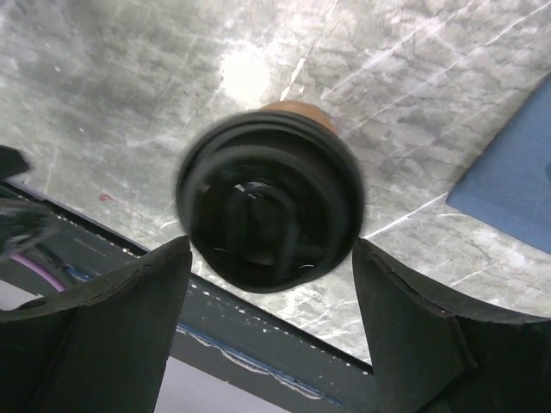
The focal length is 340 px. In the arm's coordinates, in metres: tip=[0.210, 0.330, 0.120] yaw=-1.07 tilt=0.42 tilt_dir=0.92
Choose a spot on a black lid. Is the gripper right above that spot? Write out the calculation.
Black lid: pixel (269, 209)
Going straight down, the gripper lands at: (269, 246)
Error right in the picture ≈ 0.000 m
Error up in the picture ≈ 0.018 m
Picture right, in the arm's axes = (cos(yaw), sin(yaw)) = (cos(-1.07), sin(-1.07)) = (0.480, -0.877)
Picture up, in the arm's axes = (-sin(yaw), cos(yaw)) = (0.877, 0.480)
Move = error right · picture right + error up · picture up = 0.000 · (0.480, -0.877) + 0.018 · (0.877, 0.480) = (0.016, 0.009) m
Target = tip + move = (0.210, 0.330) + (0.016, 0.009) = (0.226, 0.339) m
Distance to move = √(0.016² + 0.009²) = 0.018 m
Lined up (within 0.02 m)? 0.018 < 0.02, so yes
